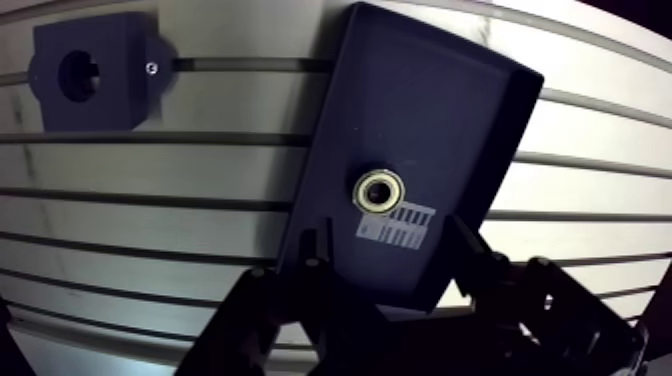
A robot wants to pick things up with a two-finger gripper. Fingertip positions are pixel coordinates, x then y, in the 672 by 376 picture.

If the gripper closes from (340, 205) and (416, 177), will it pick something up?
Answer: Yes

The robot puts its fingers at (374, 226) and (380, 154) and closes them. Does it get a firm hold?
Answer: Yes

